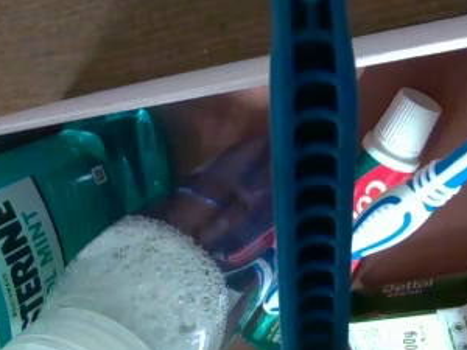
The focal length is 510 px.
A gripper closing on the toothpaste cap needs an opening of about 1.7 cm.
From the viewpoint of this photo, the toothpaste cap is 17.0 cm away.
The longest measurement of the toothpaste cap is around 2.7 cm.
